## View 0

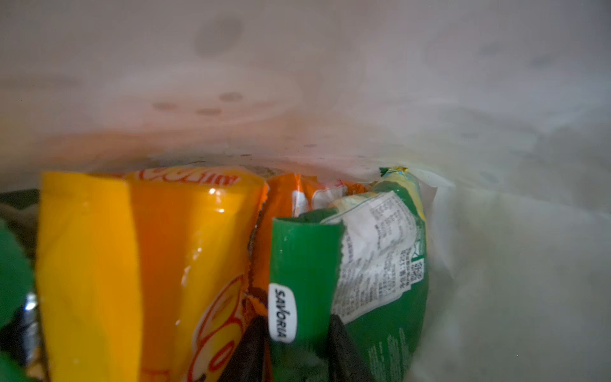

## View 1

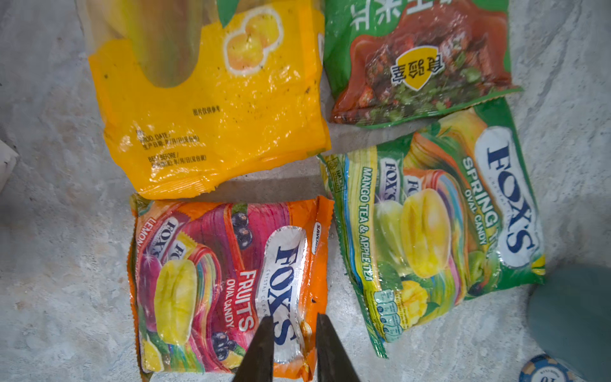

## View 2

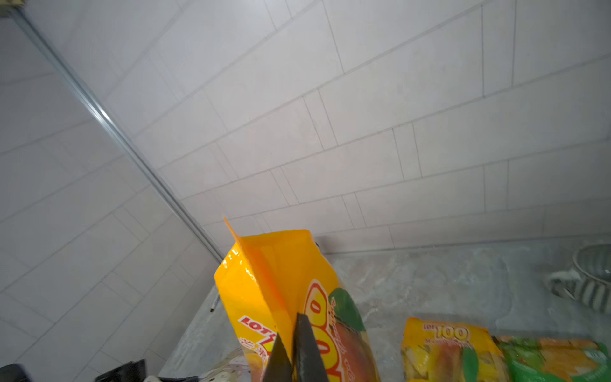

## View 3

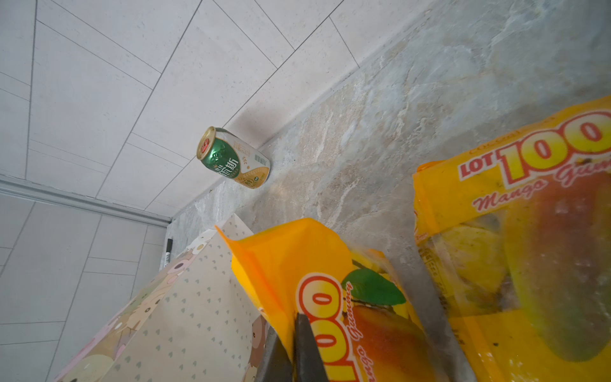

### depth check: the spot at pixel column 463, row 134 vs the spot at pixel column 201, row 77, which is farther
I'd go with the spot at pixel column 201, row 77.

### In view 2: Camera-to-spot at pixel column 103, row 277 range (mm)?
Maybe 656 mm.

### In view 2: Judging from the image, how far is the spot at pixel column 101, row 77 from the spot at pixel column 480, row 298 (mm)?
Straight line: 1098 mm.

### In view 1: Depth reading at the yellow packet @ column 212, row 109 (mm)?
That's 126 mm.

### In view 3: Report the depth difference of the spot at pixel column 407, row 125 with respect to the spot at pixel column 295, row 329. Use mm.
The spot at pixel column 407, row 125 is farther by 159 mm.

